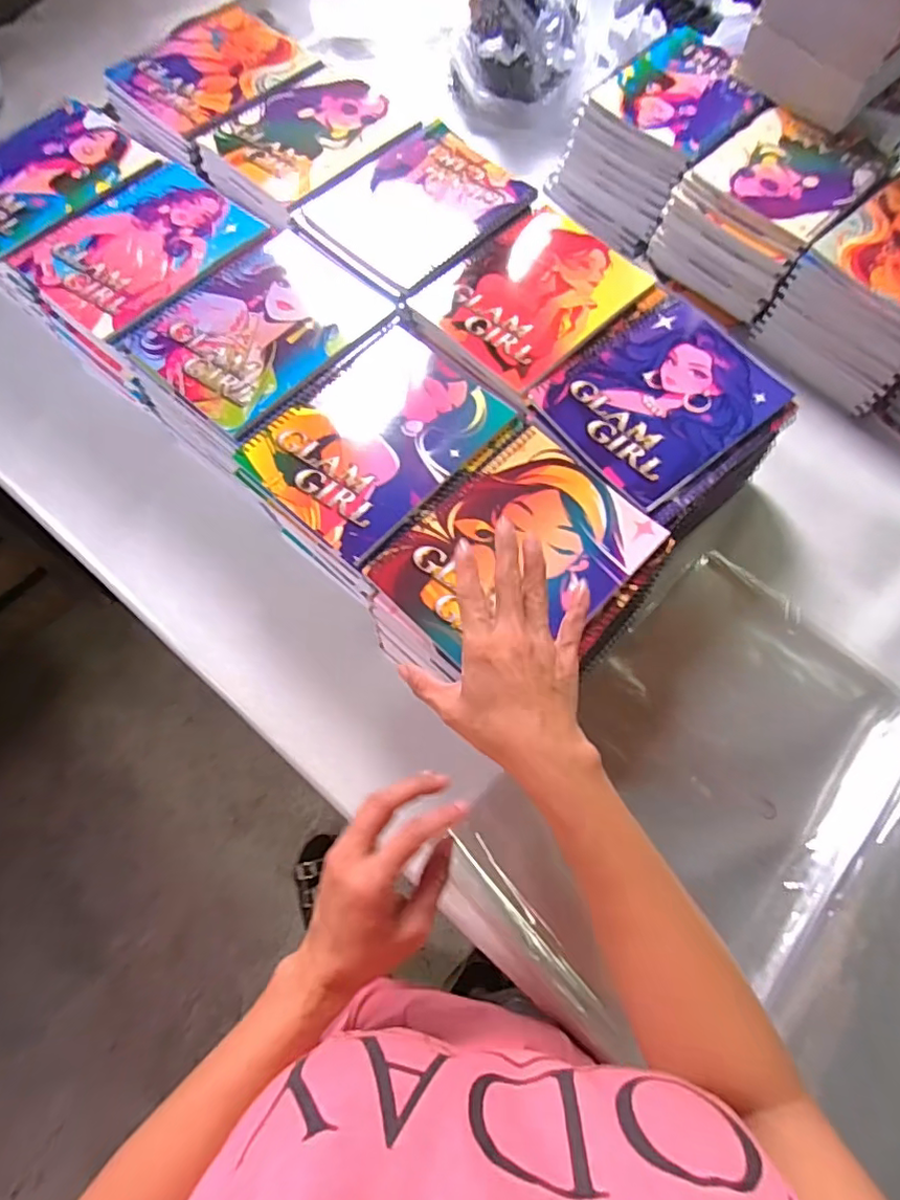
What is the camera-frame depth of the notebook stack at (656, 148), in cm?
72.4
